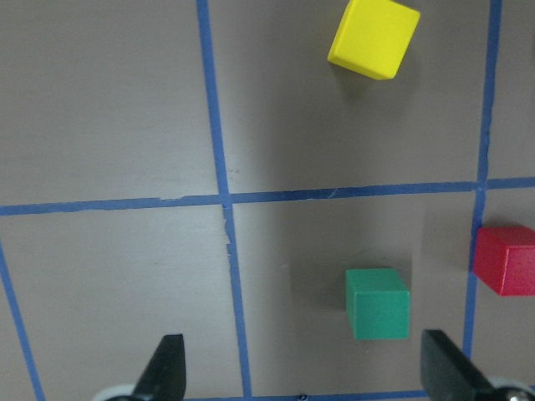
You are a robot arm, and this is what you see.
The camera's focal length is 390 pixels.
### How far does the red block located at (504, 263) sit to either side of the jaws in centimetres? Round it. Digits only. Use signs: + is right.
19

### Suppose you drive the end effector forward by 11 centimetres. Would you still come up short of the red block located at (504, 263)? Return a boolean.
true

